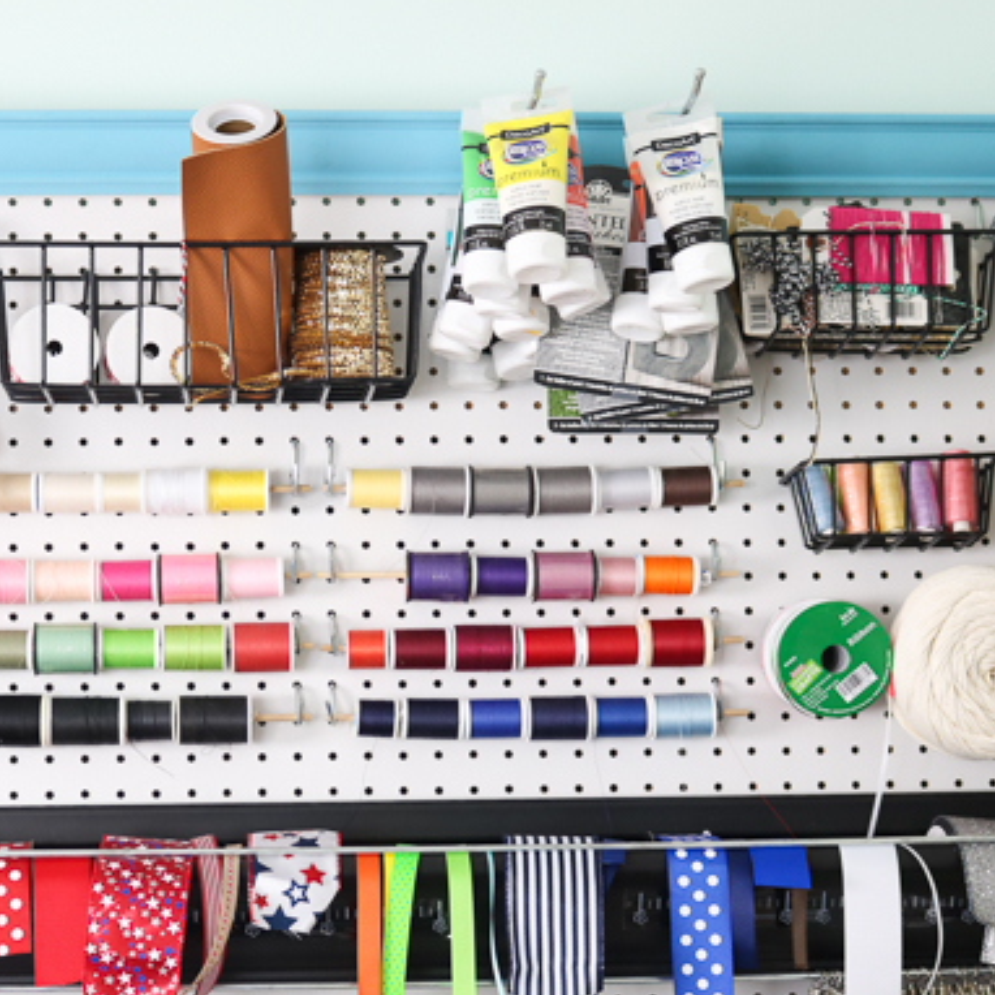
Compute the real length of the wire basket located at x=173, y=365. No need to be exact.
0.27 meters
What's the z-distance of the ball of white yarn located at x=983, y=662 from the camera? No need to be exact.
1.00 meters
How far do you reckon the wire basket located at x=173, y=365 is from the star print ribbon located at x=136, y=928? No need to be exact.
0.36 meters
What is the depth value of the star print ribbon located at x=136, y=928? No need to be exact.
0.97 meters
